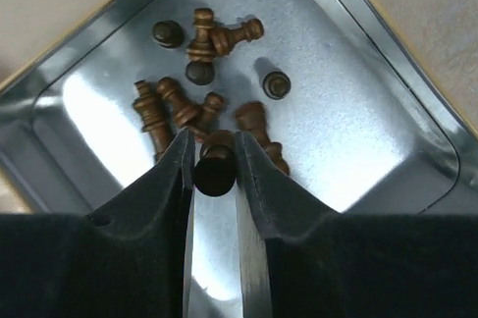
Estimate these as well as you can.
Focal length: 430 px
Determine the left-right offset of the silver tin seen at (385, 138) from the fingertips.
right by 9.1 cm

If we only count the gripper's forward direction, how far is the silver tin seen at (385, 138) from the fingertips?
4.4 cm

